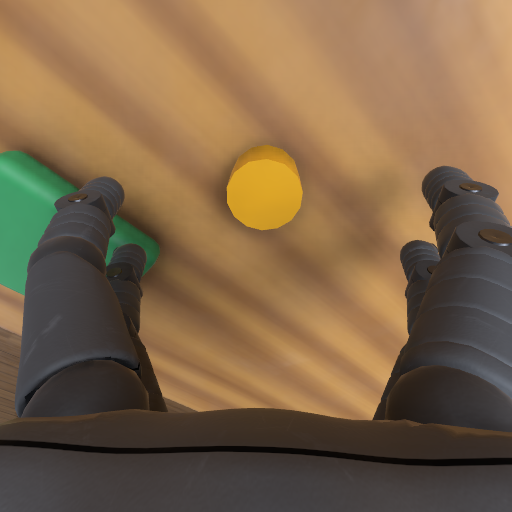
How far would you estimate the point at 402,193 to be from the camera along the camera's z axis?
0.150m

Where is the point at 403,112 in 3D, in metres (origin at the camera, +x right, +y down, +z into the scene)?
(0.067, -0.065, 0.127)

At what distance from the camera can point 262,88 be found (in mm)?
124

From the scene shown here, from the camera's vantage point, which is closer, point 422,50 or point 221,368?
point 422,50

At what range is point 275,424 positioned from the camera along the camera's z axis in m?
0.035

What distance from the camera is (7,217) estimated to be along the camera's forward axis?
144mm

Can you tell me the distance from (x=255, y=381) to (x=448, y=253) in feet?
0.774

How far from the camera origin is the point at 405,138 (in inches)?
5.26

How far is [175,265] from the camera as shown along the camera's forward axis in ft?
0.613

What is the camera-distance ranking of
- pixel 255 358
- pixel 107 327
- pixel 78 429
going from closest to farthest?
1. pixel 78 429
2. pixel 107 327
3. pixel 255 358

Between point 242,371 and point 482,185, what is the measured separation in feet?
0.754

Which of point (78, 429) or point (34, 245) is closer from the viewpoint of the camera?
point (78, 429)

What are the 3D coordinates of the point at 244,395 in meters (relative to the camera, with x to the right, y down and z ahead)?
(-0.012, 0.144, 0.288)

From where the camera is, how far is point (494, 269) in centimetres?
6.0

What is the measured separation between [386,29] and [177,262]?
159 mm

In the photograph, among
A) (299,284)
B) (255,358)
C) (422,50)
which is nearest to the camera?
(422,50)

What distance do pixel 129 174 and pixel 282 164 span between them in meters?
0.085

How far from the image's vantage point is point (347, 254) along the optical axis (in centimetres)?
17.6

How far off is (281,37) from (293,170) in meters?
0.052

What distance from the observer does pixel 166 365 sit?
0.854 ft

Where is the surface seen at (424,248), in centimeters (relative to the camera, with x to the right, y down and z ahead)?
(8.0, -0.4, 13.2)

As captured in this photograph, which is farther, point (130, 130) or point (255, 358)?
point (255, 358)

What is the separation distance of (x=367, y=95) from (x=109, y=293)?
0.425 feet
